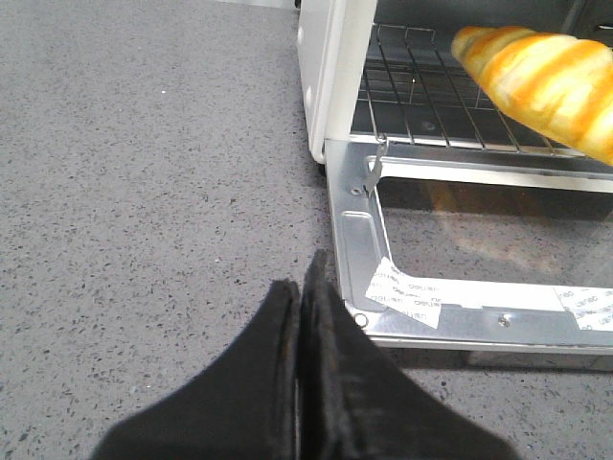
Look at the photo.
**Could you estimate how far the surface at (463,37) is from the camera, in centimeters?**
I'd say 34.9 cm.

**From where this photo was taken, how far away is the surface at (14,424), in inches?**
8.1 in.

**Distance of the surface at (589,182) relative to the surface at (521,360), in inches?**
Estimated: 6.3 in.

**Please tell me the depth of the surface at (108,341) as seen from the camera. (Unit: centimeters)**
It's roughly 24.2 cm from the lens.

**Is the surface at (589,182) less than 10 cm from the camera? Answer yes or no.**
No

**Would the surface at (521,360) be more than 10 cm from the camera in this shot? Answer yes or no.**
Yes

